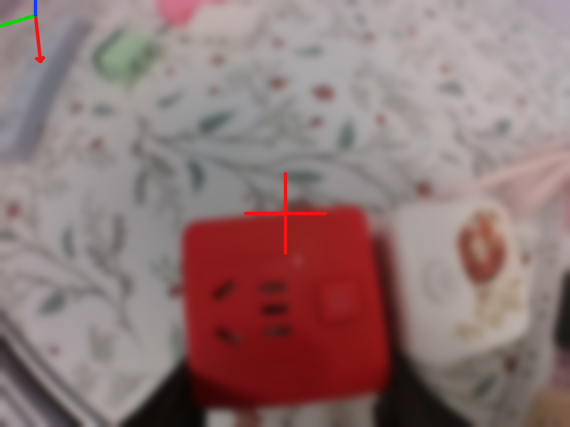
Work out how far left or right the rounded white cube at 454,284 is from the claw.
Right: 54 millimeters.

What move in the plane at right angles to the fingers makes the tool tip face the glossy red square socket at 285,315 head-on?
Left: 1 millimeter, then up: 26 millimeters.

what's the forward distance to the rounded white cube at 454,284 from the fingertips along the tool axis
6 millimeters.

